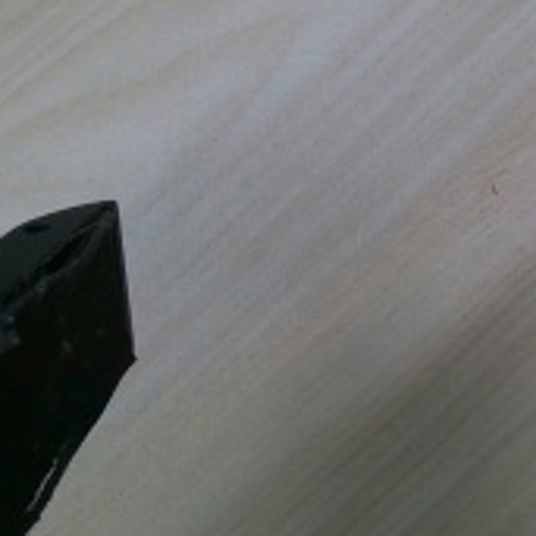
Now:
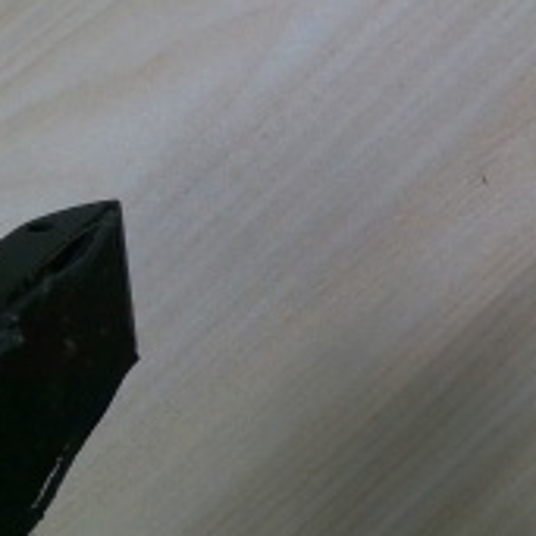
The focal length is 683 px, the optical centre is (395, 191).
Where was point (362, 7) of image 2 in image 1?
[373, 18]
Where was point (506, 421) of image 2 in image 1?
[516, 431]
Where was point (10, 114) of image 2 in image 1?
[23, 120]
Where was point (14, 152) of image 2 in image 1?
[26, 157]
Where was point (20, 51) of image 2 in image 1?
[33, 58]
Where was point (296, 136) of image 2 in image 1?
[307, 145]
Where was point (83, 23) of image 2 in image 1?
[96, 30]
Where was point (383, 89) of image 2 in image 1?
[395, 99]
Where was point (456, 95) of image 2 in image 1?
[466, 106]
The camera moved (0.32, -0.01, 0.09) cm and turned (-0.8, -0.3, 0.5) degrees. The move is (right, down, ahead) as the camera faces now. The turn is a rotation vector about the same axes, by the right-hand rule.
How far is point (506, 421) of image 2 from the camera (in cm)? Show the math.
In image 1: (516, 431)
Lens distortion: small
Corrected for the turn = (516, 431) rotated by (0.8, 0.3, -0.5) degrees = (521, 419)
Disparity in x = 521 - 506 = 15 px
Pixels from centre = 521 - 395 = 126 px
Depth = (focal length * move right - pixels from centre * move ahead) / disparity = (683 * 0.32 - 126 * 0.09) / 15 = (218.56 - 11.34) / 15 = 207.22 / 15 = 13.8 cm
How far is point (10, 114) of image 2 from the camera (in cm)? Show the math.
In image 1: (23, 120)
Lens distortion: small
Corrected for the turn = (23, 120) rotated by (0.8, 0.3, -0.5) degrees = (26, 114)
Disparity in x = 26 - 10 = 16 px
Pixels from centre = 26 - 395 = -369 px
Depth = (focal length * move right - pixels from centre * move ahead) / disparity = (683 * 0.32 - (-369) * 0.09) / 16 = (218.56 - (-33.21)) / 16 = 251.77 / 16 = 15.7 cm
